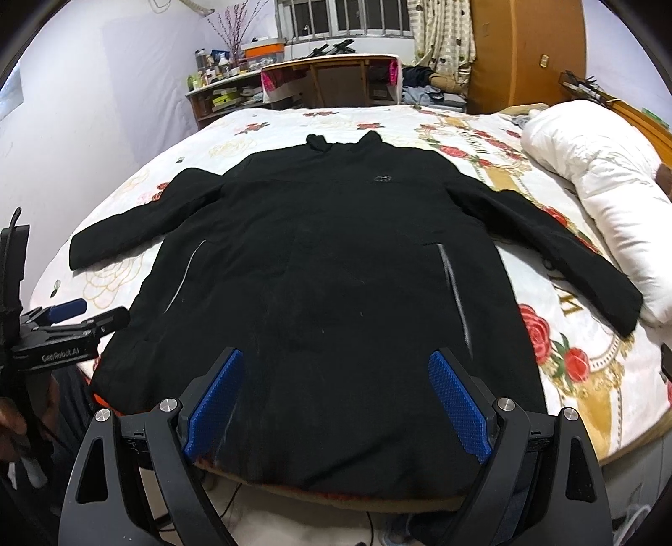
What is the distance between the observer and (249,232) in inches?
14.13

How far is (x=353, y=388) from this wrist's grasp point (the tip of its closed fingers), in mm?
94

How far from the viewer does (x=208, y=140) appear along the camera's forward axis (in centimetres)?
83.2

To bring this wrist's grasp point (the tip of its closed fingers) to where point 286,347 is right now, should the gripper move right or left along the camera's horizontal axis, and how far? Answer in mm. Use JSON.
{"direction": "left", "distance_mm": 47}

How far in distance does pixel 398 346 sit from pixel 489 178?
0.543 meters

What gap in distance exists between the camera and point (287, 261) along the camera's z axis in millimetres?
311

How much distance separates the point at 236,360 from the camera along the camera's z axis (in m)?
0.102

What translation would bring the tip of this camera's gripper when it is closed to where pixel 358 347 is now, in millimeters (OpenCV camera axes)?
(21, 24, 103)

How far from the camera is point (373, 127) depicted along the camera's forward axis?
80.5 centimetres

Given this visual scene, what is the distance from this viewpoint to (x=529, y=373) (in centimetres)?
18.1

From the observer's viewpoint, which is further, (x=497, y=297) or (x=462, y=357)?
(x=497, y=297)

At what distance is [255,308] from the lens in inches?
10.63

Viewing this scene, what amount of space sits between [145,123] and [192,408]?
6.197ft

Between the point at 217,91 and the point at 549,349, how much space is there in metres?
2.279

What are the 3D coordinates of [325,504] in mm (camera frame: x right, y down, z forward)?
(-9, 222, 188)

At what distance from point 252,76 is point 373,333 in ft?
6.439

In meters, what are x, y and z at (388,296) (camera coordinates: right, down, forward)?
(0.057, 0.015, 0.267)

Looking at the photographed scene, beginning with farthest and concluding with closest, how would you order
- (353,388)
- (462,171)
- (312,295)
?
(462,171) > (312,295) > (353,388)

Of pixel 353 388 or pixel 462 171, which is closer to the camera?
pixel 353 388

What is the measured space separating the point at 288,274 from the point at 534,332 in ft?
1.033

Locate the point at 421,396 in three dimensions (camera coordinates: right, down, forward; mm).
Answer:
(73, 95, 193)

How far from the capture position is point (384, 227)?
0.343 m

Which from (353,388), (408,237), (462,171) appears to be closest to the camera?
(353,388)

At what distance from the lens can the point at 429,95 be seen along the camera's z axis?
1.289m

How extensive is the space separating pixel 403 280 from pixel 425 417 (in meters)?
0.150

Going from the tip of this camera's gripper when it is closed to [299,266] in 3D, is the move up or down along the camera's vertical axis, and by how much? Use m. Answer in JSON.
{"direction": "up", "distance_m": 0.055}
